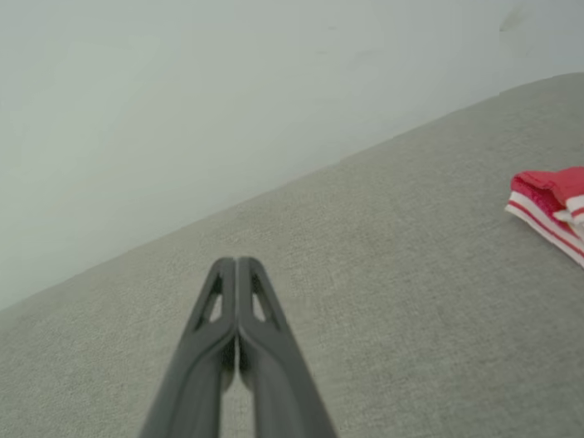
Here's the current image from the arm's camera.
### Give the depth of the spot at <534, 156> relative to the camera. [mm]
345 mm

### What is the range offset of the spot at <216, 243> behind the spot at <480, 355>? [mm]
206 mm

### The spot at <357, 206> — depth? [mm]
373 mm

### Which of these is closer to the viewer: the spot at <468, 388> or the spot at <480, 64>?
The spot at <468, 388>

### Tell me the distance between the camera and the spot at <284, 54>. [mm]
612 mm

